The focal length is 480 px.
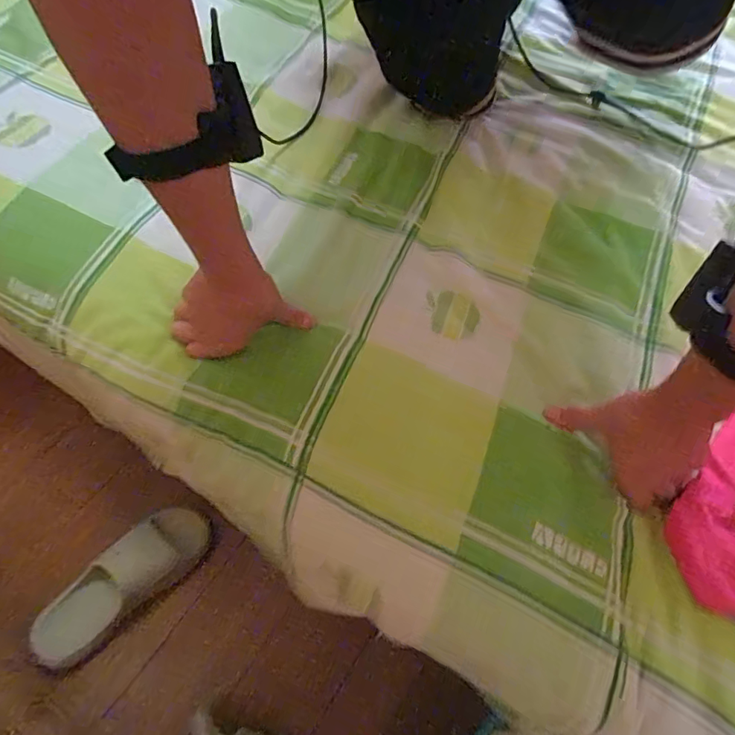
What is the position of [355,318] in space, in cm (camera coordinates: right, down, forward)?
(-1.2, -5.2, 51.0)

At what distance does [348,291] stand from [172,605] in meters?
0.585

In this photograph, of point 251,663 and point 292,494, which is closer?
point 292,494

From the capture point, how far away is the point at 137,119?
31.5 cm

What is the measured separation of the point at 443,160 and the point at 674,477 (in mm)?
468

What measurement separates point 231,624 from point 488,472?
55.9 cm

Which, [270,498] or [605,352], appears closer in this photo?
[270,498]

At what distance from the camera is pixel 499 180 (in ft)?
2.076

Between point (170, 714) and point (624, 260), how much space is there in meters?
0.856

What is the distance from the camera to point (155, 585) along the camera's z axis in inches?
28.95

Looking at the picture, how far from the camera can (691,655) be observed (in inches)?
14.15

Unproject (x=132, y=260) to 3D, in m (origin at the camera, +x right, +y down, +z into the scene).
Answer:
(-0.260, -0.119, 0.527)

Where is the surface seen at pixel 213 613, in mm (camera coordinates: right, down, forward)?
(-244, 390, 758)

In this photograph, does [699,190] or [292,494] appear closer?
[292,494]

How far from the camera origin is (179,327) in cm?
49.7

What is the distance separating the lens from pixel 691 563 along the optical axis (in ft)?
1.295

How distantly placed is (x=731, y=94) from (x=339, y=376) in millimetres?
831

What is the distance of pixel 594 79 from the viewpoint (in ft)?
2.365

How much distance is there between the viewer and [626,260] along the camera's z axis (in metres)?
0.575

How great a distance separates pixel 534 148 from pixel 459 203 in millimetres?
149

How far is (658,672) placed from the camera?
0.358 m

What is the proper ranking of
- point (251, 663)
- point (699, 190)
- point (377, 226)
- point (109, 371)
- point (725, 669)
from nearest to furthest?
point (725, 669) → point (109, 371) → point (377, 226) → point (699, 190) → point (251, 663)

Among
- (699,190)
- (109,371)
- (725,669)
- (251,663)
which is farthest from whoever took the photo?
(251,663)
